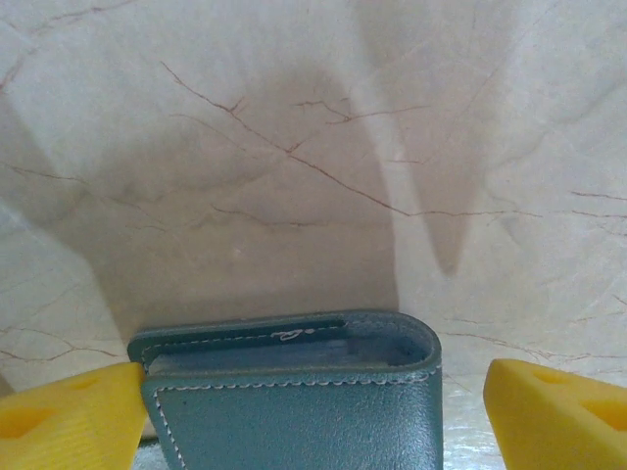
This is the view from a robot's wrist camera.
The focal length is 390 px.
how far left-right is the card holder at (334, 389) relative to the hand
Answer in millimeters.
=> 4 right
